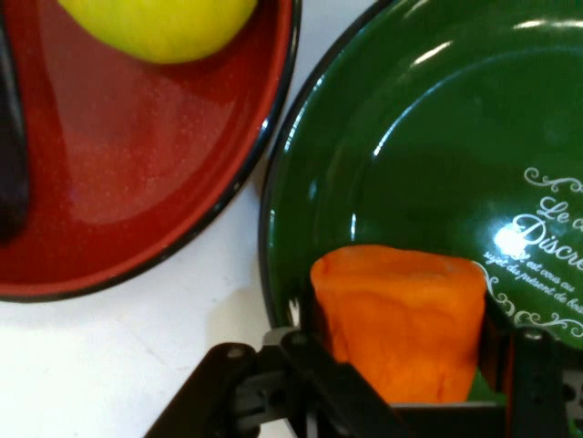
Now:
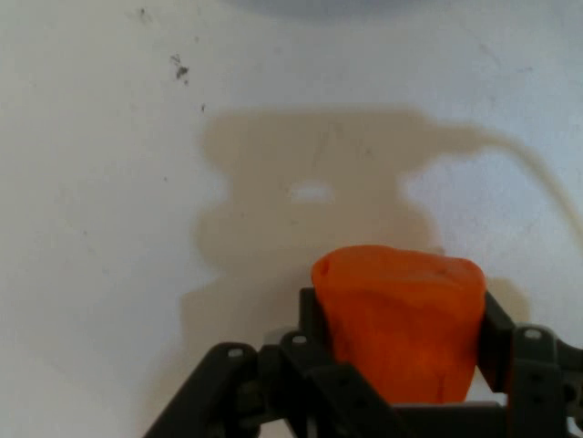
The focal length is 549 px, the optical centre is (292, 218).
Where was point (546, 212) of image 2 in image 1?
out of view
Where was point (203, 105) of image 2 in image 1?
out of view
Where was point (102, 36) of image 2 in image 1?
out of view
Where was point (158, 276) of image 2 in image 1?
out of view
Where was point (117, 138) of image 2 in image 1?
out of view
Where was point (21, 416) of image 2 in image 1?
out of view
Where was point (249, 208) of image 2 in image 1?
out of view
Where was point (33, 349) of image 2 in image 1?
out of view
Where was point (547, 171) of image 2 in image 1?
out of view
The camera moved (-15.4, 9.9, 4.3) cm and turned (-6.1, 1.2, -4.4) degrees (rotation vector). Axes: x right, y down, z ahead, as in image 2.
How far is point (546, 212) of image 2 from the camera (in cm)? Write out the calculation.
In image 1: out of view, so can't triangulate
Estimated depth ≈ 22.5 cm
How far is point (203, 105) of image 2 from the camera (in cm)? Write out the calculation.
In image 1: out of view, so can't triangulate
Estimated depth ≈ 24.6 cm
